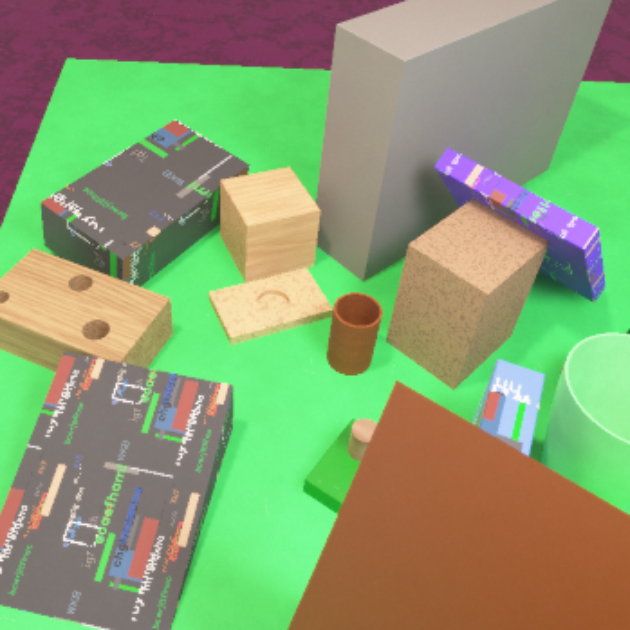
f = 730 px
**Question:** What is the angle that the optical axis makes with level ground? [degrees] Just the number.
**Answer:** 46

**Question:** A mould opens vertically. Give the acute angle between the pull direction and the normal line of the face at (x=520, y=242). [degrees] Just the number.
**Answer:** 0

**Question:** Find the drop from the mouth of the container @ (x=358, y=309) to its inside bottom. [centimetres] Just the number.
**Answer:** 4

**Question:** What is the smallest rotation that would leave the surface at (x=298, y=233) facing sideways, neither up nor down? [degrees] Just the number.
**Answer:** 0

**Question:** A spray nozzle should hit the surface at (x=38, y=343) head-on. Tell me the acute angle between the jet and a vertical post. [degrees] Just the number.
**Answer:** 89

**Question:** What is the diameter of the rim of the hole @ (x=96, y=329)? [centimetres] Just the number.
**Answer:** 2

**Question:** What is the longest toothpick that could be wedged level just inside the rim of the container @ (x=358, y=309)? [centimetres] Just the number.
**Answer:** 3

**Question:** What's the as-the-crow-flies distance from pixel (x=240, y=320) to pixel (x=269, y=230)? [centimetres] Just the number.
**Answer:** 7

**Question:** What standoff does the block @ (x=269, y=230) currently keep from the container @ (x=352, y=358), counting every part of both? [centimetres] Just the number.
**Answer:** 8

